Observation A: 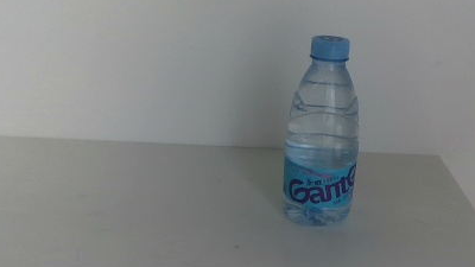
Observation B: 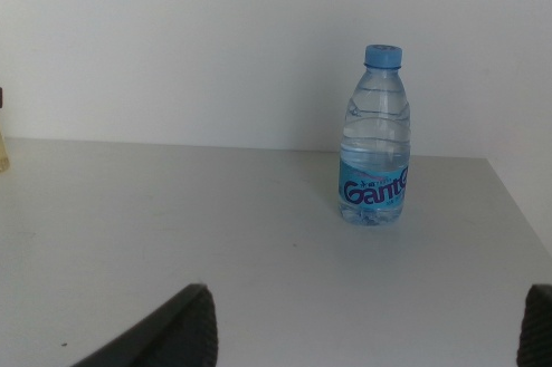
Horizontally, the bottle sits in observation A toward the right.
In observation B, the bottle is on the right.
